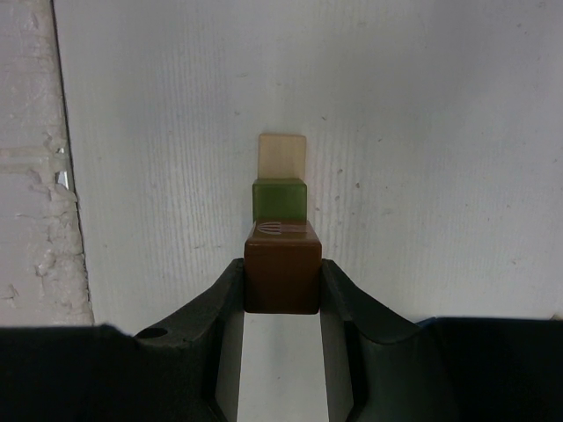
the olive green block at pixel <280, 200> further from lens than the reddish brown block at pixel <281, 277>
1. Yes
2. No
1. Yes
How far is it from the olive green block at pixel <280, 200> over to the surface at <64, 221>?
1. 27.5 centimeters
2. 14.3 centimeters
2. 14.3 centimeters
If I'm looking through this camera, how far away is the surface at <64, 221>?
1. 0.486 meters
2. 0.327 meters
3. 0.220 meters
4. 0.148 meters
3. 0.220 meters
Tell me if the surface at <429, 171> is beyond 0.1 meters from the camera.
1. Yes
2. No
1. Yes
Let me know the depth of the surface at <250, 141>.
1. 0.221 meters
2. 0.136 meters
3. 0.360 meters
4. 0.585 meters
1. 0.221 meters
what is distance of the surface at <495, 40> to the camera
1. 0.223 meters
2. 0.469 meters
1. 0.223 meters
